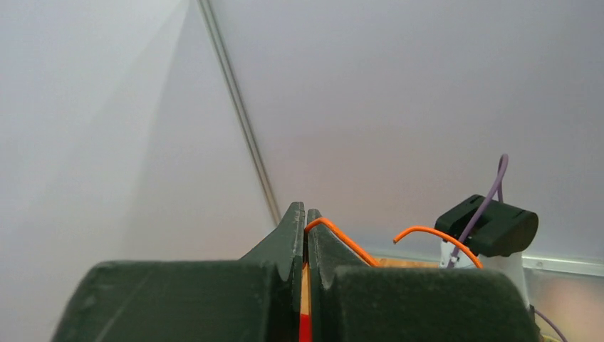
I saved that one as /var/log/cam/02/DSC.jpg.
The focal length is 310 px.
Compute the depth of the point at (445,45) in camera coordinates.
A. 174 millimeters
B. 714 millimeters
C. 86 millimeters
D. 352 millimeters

B

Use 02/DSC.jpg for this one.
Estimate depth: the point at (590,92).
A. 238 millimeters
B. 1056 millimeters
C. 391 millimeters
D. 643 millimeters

D

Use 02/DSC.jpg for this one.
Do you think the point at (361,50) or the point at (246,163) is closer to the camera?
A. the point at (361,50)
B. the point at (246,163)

A

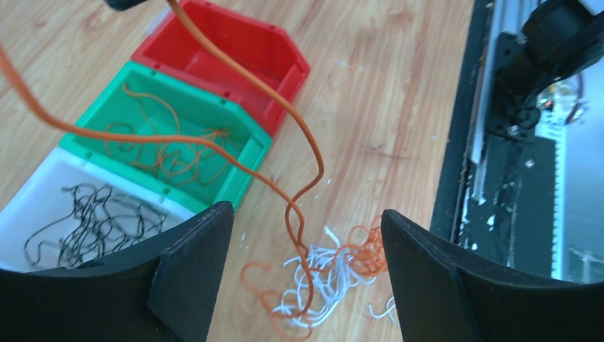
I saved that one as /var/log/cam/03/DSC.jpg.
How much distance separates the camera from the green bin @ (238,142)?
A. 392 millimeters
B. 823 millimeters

A

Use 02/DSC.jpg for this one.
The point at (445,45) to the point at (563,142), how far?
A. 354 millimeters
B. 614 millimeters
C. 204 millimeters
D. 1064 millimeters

A

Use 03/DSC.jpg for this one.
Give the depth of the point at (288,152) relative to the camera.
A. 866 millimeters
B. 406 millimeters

B

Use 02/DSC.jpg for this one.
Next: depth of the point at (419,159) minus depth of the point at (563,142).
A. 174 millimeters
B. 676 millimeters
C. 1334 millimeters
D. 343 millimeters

A

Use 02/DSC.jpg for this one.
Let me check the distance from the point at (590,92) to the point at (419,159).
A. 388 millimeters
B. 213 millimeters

A

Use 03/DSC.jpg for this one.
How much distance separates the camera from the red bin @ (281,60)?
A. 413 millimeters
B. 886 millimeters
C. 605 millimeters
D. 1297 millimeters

A

